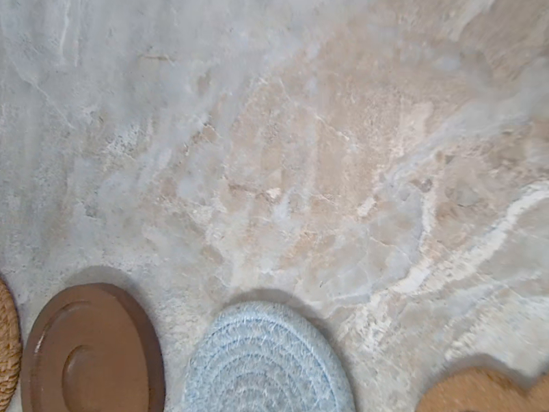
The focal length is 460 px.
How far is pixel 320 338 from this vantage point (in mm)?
225

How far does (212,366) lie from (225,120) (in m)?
0.125

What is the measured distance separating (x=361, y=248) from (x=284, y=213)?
4.8 centimetres

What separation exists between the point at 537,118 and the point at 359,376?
0.137 m

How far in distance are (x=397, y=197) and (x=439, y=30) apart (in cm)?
7.7

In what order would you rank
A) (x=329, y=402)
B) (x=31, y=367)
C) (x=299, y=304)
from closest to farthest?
(x=329, y=402)
(x=299, y=304)
(x=31, y=367)

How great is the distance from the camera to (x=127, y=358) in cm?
29.3

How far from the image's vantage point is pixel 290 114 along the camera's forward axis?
9.81 inches

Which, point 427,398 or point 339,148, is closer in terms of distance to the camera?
point 427,398

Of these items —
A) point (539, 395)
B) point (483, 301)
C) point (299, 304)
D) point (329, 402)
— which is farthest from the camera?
point (299, 304)

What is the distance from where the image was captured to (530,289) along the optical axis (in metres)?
0.175

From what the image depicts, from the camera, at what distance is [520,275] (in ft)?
0.583

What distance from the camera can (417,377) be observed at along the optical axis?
0.202 meters

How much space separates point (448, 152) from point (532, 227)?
4.8 centimetres

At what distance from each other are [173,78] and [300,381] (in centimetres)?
18.3

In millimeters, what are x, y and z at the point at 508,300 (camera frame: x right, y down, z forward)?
(98, 38, 180)

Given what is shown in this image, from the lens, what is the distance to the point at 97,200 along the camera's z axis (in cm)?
33.1

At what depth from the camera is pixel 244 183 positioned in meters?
0.264

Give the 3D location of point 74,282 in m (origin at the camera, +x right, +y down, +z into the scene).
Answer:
(-0.124, 0.046, 0.339)

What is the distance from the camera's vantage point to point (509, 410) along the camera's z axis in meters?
0.172

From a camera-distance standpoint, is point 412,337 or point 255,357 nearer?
point 412,337

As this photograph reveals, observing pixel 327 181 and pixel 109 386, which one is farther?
pixel 109 386

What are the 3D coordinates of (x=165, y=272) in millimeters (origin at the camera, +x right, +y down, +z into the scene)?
(-60, 36, 293)
